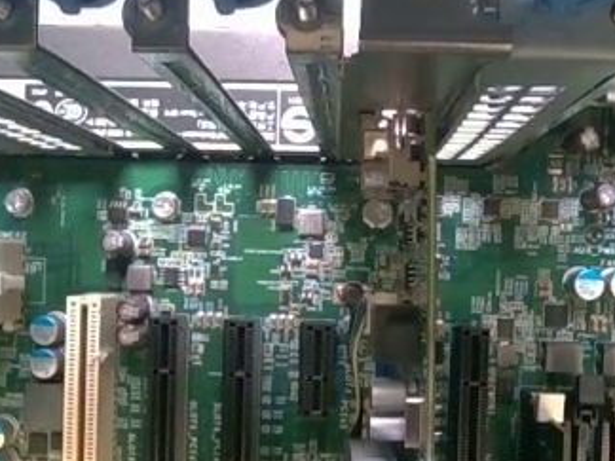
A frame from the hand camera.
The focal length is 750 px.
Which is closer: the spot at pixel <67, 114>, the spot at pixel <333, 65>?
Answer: spot at pixel <333, 65>
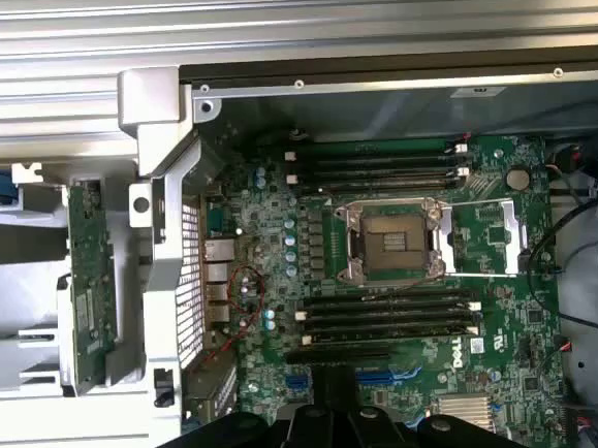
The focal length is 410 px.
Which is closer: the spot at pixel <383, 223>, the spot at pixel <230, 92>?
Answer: spot at pixel <230, 92>
